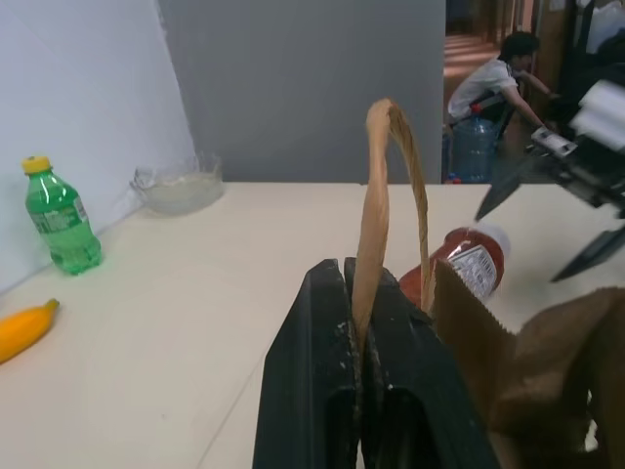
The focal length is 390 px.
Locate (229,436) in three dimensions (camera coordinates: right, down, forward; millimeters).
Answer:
(-63, 147, 281)

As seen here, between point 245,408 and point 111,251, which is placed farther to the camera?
point 111,251

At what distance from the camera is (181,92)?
78.2 centimetres

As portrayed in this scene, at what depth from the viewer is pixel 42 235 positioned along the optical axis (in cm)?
50.5

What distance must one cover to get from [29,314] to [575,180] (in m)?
0.530

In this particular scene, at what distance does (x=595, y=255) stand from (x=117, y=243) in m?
0.612

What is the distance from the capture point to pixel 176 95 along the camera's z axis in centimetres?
77.8

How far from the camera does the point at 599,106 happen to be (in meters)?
0.238

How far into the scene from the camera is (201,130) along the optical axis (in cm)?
81.1

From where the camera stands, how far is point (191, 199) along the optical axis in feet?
2.161

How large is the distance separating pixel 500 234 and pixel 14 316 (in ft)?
1.670

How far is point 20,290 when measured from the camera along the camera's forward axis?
1.701ft

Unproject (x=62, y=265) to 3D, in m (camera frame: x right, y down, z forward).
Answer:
(-0.351, 0.040, 0.530)

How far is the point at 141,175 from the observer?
0.714m

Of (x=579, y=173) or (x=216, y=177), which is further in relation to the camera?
(x=216, y=177)

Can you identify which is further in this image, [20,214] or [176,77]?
[176,77]

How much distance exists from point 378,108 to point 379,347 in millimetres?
44
